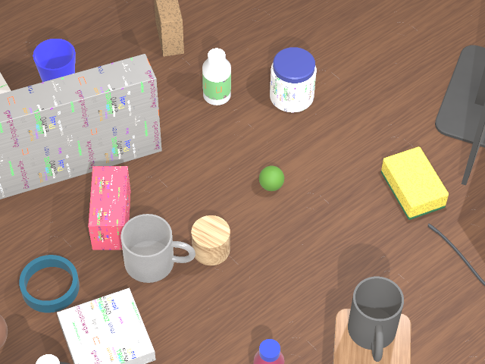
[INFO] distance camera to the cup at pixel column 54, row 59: 2.06 m
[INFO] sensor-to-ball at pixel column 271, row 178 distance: 1.93 m
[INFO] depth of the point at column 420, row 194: 1.91 m
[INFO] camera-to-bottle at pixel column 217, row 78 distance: 2.01 m
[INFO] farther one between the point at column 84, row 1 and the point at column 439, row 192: the point at column 84, row 1
